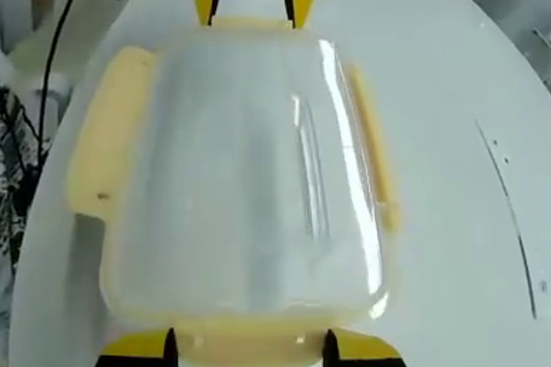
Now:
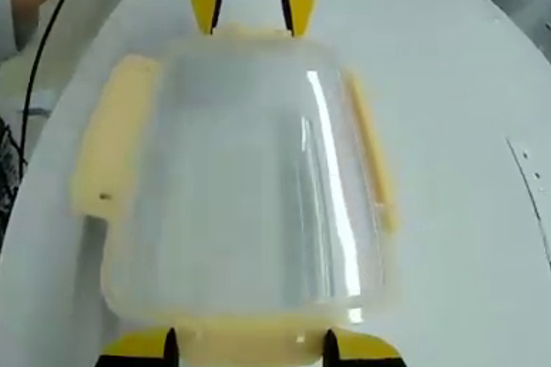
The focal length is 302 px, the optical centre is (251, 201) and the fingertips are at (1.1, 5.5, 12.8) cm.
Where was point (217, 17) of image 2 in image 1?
[216, 5]
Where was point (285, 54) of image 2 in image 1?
[285, 45]
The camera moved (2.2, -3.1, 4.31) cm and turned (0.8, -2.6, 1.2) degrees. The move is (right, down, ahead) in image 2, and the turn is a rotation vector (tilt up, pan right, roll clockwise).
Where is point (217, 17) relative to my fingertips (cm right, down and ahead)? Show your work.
In image 1: (216, 5)
Lens distortion: too large to triangulate
Depth by eye ≈ 20.2 cm
Right of the camera ≈ -2.7 cm
Down from the camera ≈ -14.3 cm
From the fingertips = (right, down, depth) - fingertips = (-2.7, -14.3, 20.2) - (1.1, 5.5, 12.8) = (-3.8, -19.8, 7.4) cm
Between the fingers? no
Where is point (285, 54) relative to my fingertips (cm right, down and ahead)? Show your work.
In image 1: (285, 45)
Lens distortion: too large to triangulate
Depth by eye ≈ 21.5 cm
Right of the camera ≈ 2.6 cm
Down from the camera ≈ -11.5 cm
From the fingertips = (right, down, depth) - fingertips = (2.6, -11.5, 21.5) - (1.1, 5.5, 12.8) = (1.5, -17.0, 8.7) cm
Between the fingers? no
